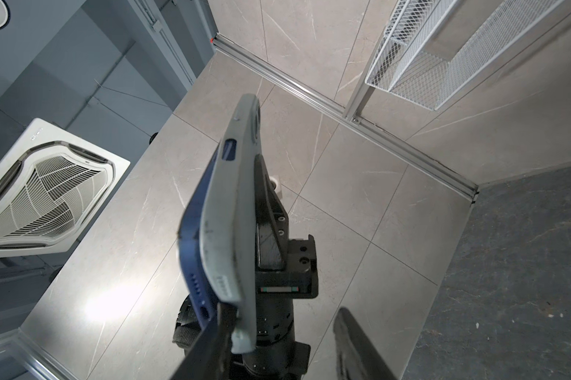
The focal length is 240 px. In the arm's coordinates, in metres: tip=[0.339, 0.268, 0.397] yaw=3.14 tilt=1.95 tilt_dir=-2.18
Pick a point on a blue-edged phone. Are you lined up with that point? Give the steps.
Blue-edged phone: at (202, 296)
Going straight down, the gripper lands at: (280, 317)
Error right in the picture ≈ -0.007 m
Error up in the picture ≈ -0.015 m, after correcting for the viewing angle (in raw pixels, the point is above the landing spot)
Picture right, in the arm's axes = (cos(yaw), sin(yaw)) = (cos(3.14), sin(3.14)) = (-1.000, 0.002)
Picture up, in the arm's axes = (-sin(yaw), cos(yaw)) = (-0.002, -1.000)
Move = error right × picture right + error up × picture up = -0.007 × (-1.000, 0.002) + (-0.015) × (-0.002, -1.000) = (0.007, 0.015) m
Target = tip + move = (0.339, 0.268) + (0.007, 0.015) = (0.346, 0.283) m
Length of the move = √(0.007² + 0.015²) = 0.017 m
Lined up (within 0.02 m)? 0.017 < 0.02, so yes
